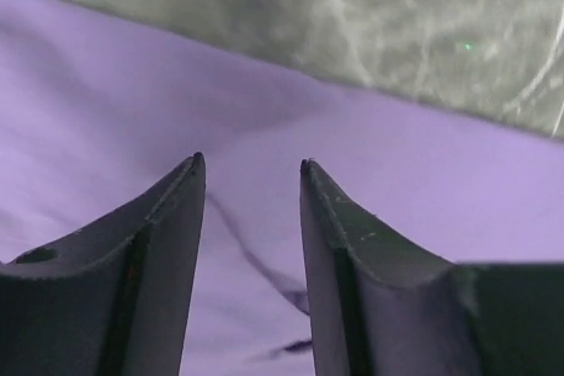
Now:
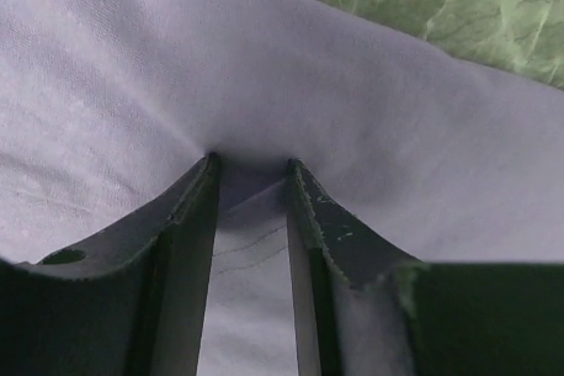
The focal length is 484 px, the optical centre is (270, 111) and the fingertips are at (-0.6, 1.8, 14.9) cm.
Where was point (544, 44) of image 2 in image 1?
[382, 65]
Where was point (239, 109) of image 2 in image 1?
[158, 142]
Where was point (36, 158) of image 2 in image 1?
out of view
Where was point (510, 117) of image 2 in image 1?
[365, 121]
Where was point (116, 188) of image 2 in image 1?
[50, 221]
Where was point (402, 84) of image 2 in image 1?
[282, 105]
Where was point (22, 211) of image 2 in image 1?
out of view
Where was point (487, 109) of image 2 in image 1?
[347, 116]
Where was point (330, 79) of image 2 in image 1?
[226, 106]
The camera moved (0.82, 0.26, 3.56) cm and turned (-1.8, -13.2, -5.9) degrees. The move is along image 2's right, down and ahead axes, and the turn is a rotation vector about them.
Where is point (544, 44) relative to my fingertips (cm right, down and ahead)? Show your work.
In image 1: (382, 65)
Lens distortion: small, but the parallax is too slight for a reliable depth
Estimated depth ≈ 14.9 cm
Right of the camera ≈ 8.6 cm
Down from the camera ≈ -2.1 cm
From the fingertips = (right, down, depth) - fingertips = (8.6, -2.1, 14.9) - (-0.6, 1.8, 14.9) = (9.2, -3.9, 0.0) cm
Is that point where the fingertips would close? no
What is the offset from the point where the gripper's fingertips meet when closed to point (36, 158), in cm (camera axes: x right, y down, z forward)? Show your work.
In image 1: out of view, so can't triangulate
Estimated depth ≈ 14.6 cm
Right of the camera = (x - centre x) × depth / focal length = (36 - 270) × 14.6 / 484 = -7.1 cm
Down from the camera = (y - centre y) × depth / focal length = (158 - 111) × 14.6 / 484 = 1.4 cm
From the fingertips = (right, down, depth) - fingertips = (-7.1, 1.4, 14.6) - (-0.6, 1.8, 14.9) = (-6.5, -0.4, -0.3) cm
Is that point where the fingertips would close? no
